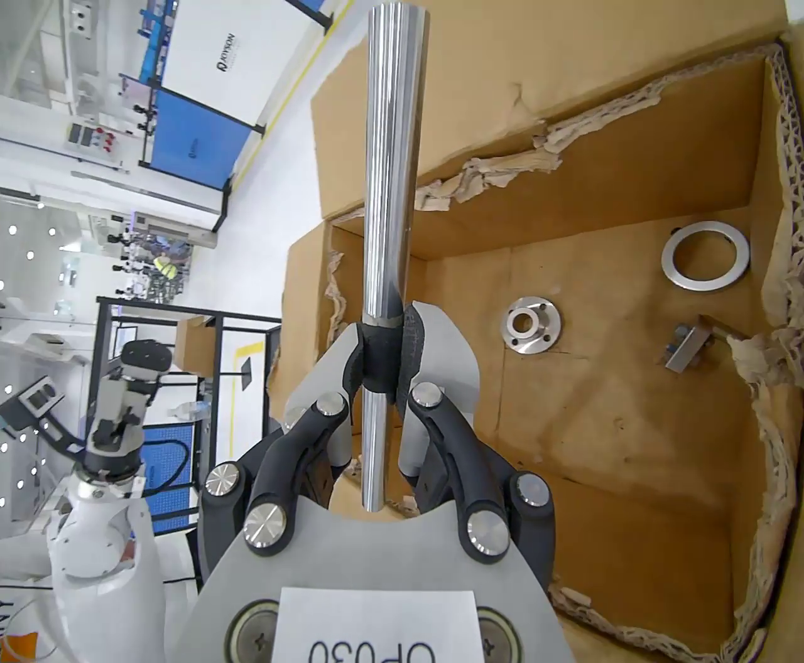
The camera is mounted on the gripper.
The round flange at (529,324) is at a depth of 29.0 cm.
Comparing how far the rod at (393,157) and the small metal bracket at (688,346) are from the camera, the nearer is the rod.
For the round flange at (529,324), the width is 5.3 cm.
